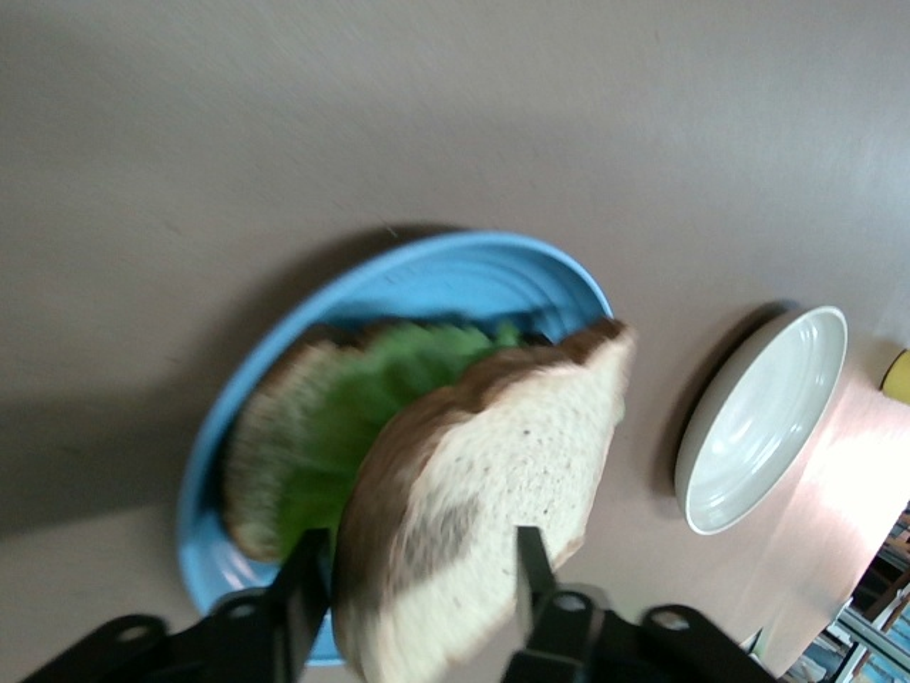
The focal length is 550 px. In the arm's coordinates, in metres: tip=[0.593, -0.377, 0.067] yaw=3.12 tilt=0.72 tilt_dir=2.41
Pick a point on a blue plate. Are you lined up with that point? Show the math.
Blue plate: at (469, 262)
Where the gripper would land, going straight down: (424, 556)
Error right in the picture ≈ 0.060 m
Error up in the picture ≈ 0.058 m
Picture right, in the arm's axes = (cos(yaw), sin(yaw)) = (cos(3.12), sin(3.12)) = (-1.000, 0.022)
Picture up, in the arm's axes = (-sin(yaw), cos(yaw)) = (-0.022, -1.000)
Move = error right × picture right + error up × picture up = 0.060 × (-1.000, 0.022) + 0.058 × (-0.022, -1.000) = (-0.061, -0.057) m
New position = tip + move = (0.593, -0.377) + (-0.061, -0.057) = (0.532, -0.434) m
Length of the move = √((-0.061)² + (-0.057)²) = 0.083 m
Lined up (within 0.02 m)? 0.083 ≥ 0.02, so no
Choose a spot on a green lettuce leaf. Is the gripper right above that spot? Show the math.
Green lettuce leaf: at (371, 413)
Where the gripper would land, going straight down: (424, 556)
Error right in the picture ≈ 0.005 m (as if seen from straight overhead; perspective puts the point's pixel left of the landing spot)
Error up in the picture ≈ 0.024 m
Picture right, in the arm's axes = (cos(yaw), sin(yaw)) = (cos(3.12), sin(3.12)) = (-1.000, 0.022)
Picture up, in the arm's axes = (-sin(yaw), cos(yaw)) = (-0.022, -1.000)
Move = error right × picture right + error up × picture up = 0.005 × (-1.000, 0.022) + 0.024 × (-0.022, -1.000) = (-0.006, -0.024) m
New position = tip + move = (0.593, -0.377) + (-0.006, -0.024) = (0.587, -0.401) m
Length of the move = √((-0.006)² + (-0.024)²) = 0.025 m
Lined up (within 0.02 m)? 0.025 ≥ 0.02, so no
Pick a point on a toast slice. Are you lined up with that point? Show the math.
Toast slice: at (272, 456)
Where the gripper would land, going straight down: (424, 556)
Error right in the picture ≈ -0.027 m
Error up in the picture ≈ 0.018 m
Picture right, in the arm's axes = (cos(yaw), sin(yaw)) = (cos(3.12), sin(3.12)) = (-1.000, 0.022)
Picture up, in the arm's axes = (-sin(yaw), cos(yaw)) = (-0.022, -1.000)
Move = error right × picture right + error up × picture up = -0.027 × (-1.000, 0.022) + 0.018 × (-0.022, -1.000) = (0.027, -0.019) m
New position = tip + move = (0.593, -0.377) + (0.027, -0.019) = (0.620, -0.396) m
Length of the move = √(0.027² + (-0.019)²) = 0.033 m
Lined up (within 0.02 m)? 0.033 ≥ 0.02, so no
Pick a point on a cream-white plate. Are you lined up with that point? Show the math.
Cream-white plate: at (761, 419)
Where the gripper would land, going straight down: (424, 556)
Error right in the picture ≈ 0.361 m
Error up in the picture ≈ -0.154 m (as if seen from straight overhead; perspective puts the point's pixel above the landing spot)
Picture right, in the arm's axes = (cos(yaw), sin(yaw)) = (cos(3.12), sin(3.12)) = (-1.000, 0.022)
Picture up, in the arm's axes = (-sin(yaw), cos(yaw)) = (-0.022, -1.000)
Move = error right × picture right + error up × picture up = 0.361 × (-1.000, 0.022) + (-0.154) × (-0.022, -1.000) = (-0.358, 0.162) m
New position = tip + move = (0.593, -0.377) + (-0.358, 0.162) = (0.235, -0.215) m
Length of the move = √((-0.358)² + 0.162²) = 0.393 m
Lined up (within 0.02 m)? 0.393 ≥ 0.02, so no
